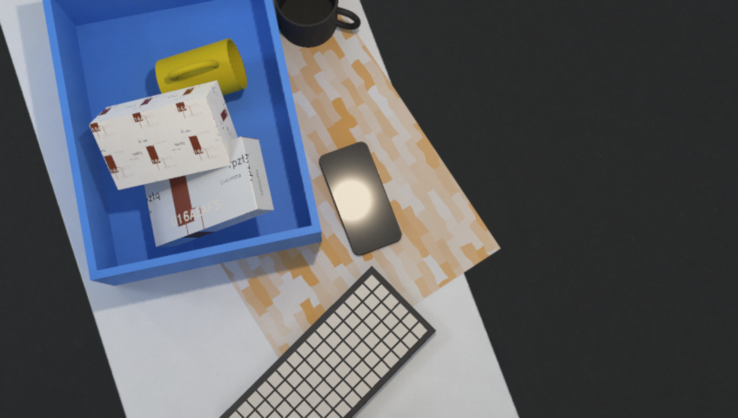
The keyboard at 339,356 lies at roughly 1.14m from the camera.
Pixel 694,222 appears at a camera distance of 2.03m.
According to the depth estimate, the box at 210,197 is 1.06m from the camera.
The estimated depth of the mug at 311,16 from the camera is 1.23m.
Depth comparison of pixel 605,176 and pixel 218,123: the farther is pixel 605,176.
